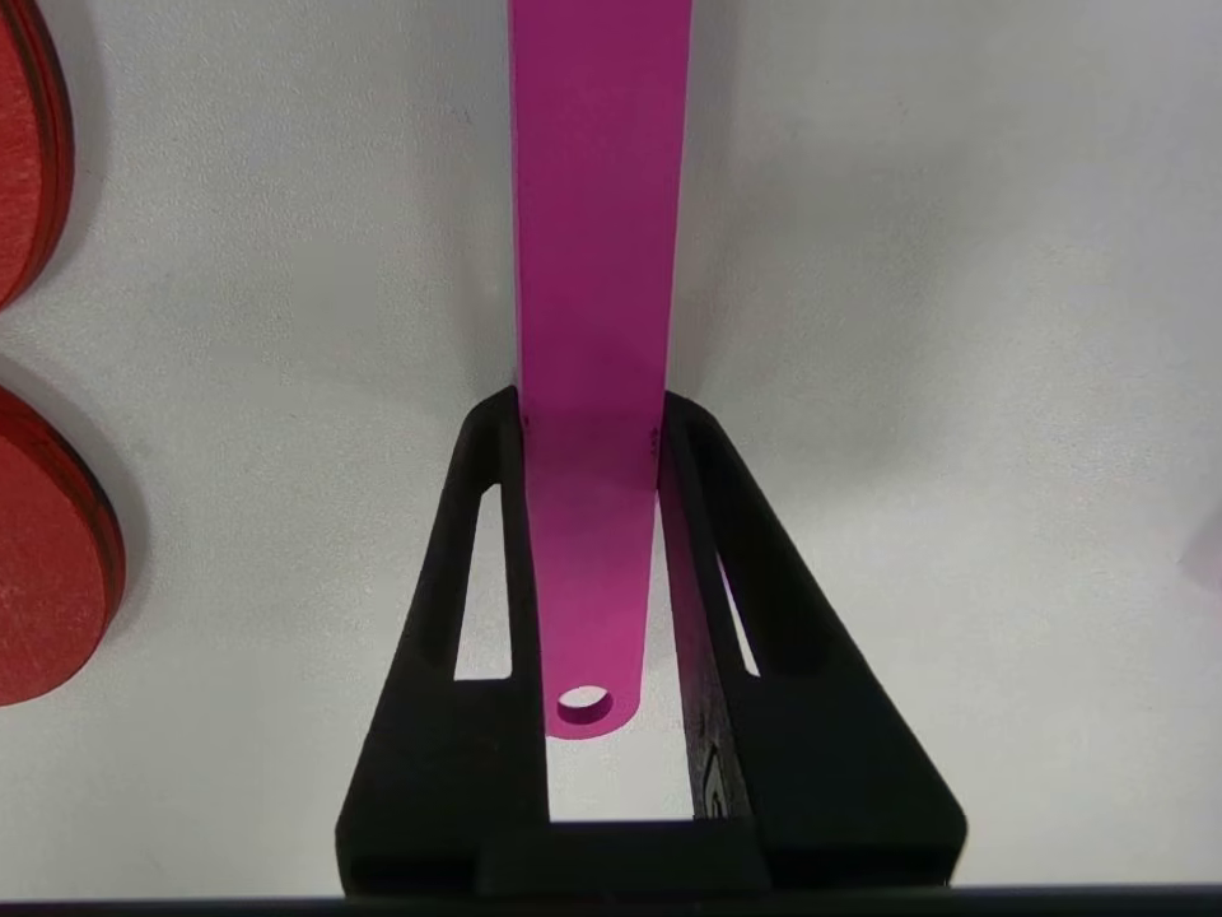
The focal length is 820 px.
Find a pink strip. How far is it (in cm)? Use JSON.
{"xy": [597, 49], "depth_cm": 8.5}
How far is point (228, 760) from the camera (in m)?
0.166
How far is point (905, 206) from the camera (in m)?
0.109
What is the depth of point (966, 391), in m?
0.124
